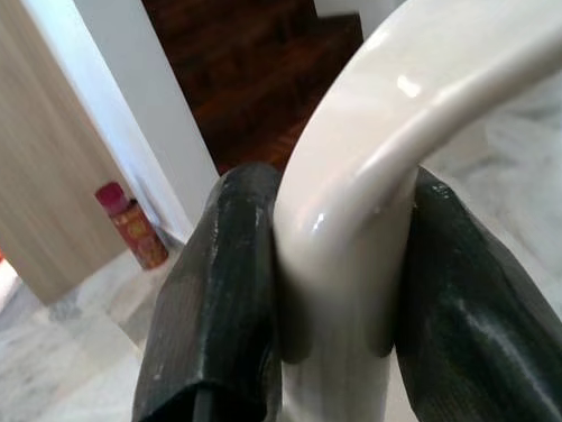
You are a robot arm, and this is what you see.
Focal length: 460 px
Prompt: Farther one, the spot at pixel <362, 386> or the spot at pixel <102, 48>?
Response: It's the spot at pixel <102, 48>.

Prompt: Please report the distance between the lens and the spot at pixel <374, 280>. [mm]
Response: The spot at pixel <374, 280> sits about 65 mm away.

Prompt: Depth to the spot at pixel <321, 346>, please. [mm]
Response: About 72 mm.

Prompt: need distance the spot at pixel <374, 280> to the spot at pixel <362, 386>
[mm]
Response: approx 25 mm

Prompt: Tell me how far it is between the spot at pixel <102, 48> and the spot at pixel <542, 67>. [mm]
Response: I get 1072 mm.

